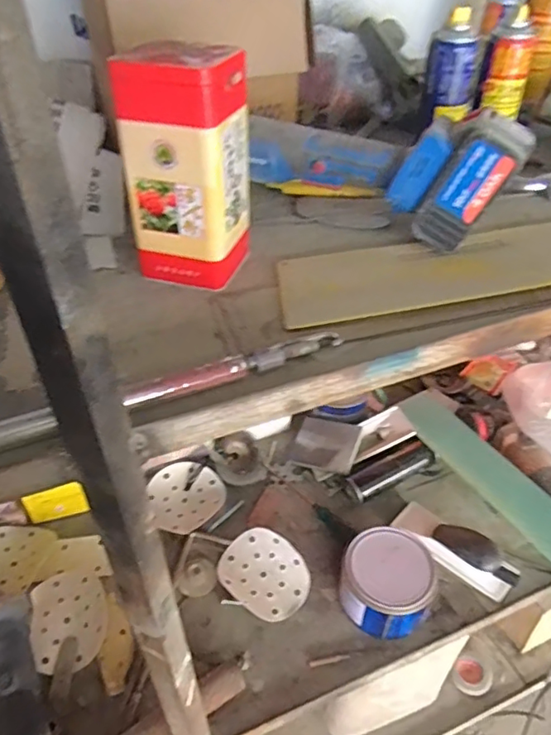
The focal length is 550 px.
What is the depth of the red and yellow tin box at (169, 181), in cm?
44.1
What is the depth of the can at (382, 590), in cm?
81.6
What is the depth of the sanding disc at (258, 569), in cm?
86.9
